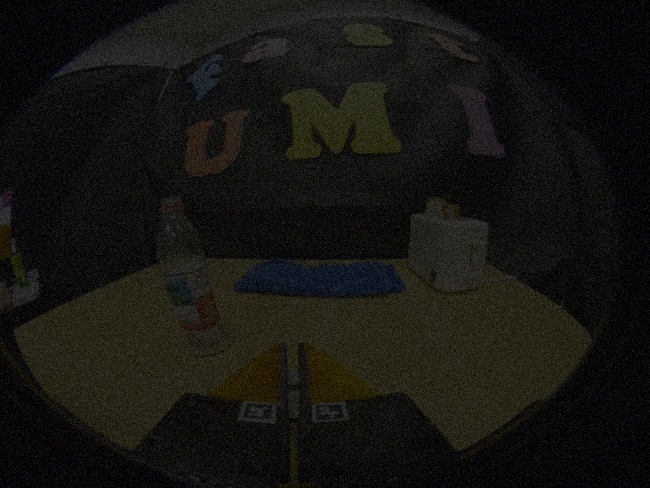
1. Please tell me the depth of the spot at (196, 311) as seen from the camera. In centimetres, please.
22.8
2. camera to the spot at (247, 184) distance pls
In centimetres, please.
71.9
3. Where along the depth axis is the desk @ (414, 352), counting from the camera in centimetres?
24.2
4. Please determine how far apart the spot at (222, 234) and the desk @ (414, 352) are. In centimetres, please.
76.8
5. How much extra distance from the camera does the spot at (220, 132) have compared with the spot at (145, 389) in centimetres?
56.0
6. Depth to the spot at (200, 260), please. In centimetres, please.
23.3
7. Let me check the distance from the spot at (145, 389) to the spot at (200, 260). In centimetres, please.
19.7
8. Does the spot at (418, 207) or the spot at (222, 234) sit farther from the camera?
spot at (222, 234)
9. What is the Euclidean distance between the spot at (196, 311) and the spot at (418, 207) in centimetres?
63.8
